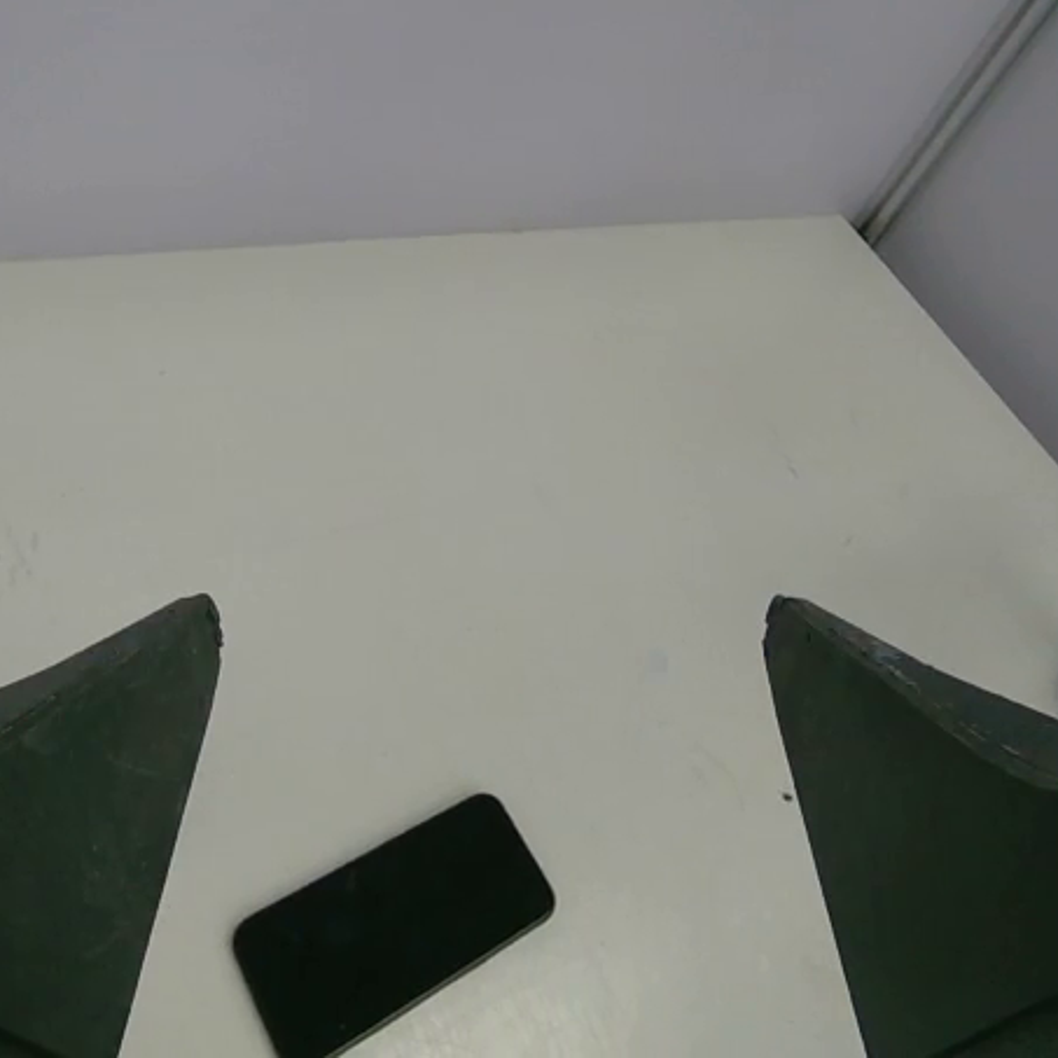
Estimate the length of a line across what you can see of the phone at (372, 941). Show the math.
Real size ≈ 14.5 cm
Edge pixels: (255, 1005), (530, 856)
Size in the image = √((530 - 255)² + (1005 - 856)²) = 313 px
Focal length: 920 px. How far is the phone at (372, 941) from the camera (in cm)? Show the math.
Distance = focal length × real size / size in the image = 920 × 14.5 / 313 = 42.6 cm
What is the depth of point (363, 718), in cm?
49.0
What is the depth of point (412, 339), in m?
0.666
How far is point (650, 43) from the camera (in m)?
0.681
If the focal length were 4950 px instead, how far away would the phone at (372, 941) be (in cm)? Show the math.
Distance = focal length × real size / size in the image = 4950 × 14.5 / 313 = 229.3 cm
